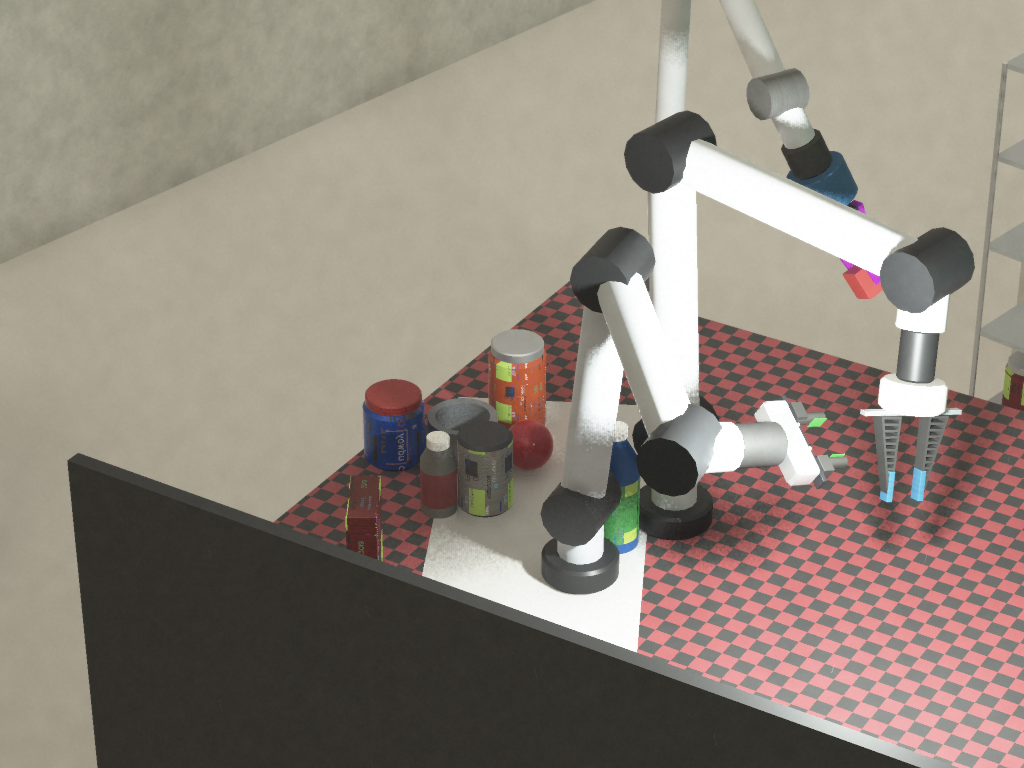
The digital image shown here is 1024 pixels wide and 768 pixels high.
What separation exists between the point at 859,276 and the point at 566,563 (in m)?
0.534

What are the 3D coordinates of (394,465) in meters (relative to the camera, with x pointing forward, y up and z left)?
(3.711, -0.111, 0.159)

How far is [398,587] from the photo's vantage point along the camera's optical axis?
9.826 ft

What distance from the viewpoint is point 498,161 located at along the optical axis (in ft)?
20.899

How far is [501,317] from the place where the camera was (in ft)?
18.830

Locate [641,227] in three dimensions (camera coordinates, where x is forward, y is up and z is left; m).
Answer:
(6.088, 0.348, -0.288)

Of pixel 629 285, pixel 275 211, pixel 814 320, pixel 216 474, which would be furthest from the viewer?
pixel 275 211

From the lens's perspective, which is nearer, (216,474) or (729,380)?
(729,380)

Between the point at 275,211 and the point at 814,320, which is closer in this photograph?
the point at 814,320

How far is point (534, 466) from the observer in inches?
145.61

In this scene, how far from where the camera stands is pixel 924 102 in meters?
6.648

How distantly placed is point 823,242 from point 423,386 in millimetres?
2289

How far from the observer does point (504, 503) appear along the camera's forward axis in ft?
11.886

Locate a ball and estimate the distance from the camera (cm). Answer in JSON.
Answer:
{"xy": [531, 445], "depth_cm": 368.1}

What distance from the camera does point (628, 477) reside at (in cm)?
349.6

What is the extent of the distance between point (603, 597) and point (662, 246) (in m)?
0.454

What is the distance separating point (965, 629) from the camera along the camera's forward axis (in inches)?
134.35

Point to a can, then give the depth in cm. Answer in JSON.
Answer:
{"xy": [485, 468], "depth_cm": 358.2}

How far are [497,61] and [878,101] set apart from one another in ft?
3.140
